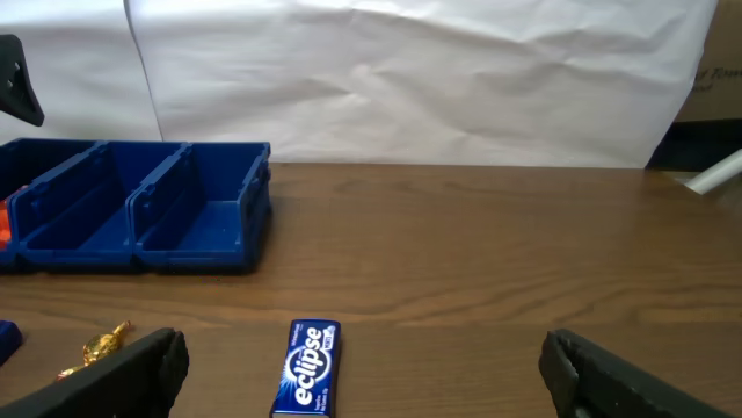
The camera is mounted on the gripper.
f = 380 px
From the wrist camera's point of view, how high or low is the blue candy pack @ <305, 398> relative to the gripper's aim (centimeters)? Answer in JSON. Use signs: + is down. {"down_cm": 15}
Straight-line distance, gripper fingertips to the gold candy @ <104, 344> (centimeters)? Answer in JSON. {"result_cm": 28}
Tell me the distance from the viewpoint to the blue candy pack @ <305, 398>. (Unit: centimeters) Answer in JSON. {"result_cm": 24}
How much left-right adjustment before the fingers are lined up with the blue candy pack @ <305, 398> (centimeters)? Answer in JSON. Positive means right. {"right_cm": -4}
